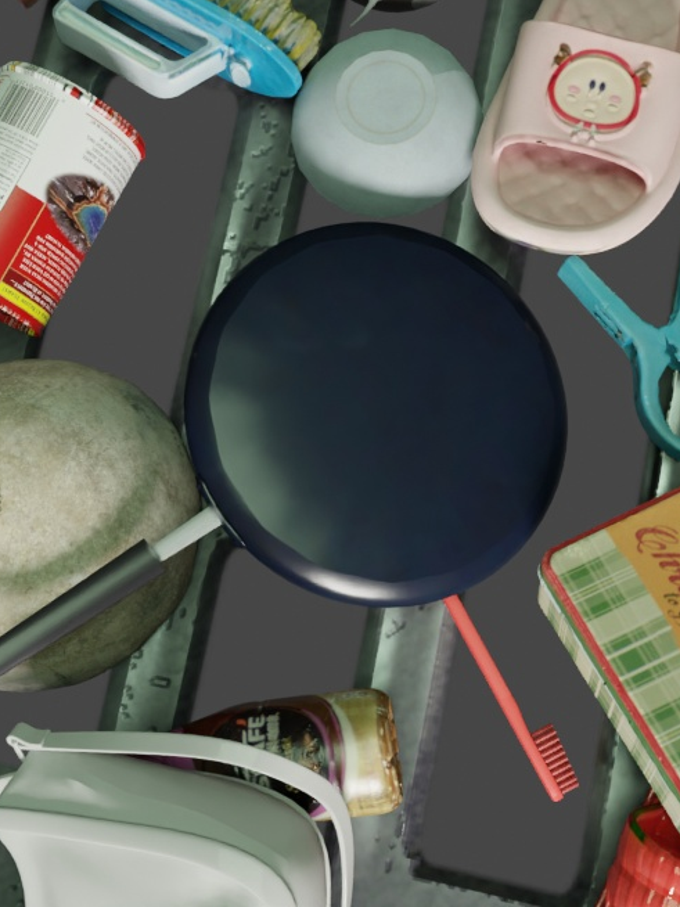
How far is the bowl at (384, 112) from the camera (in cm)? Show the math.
Opposite edges: (386, 28), (386, 218)
Physical size ≈ 10.2 cm
Size in pixels = 218 - 28 = 190 px
Focal length ≈ 1270 px
Distance = focal length * physical size / size in pixels = 1270 * 10.2 / 190 = 68.2 cm
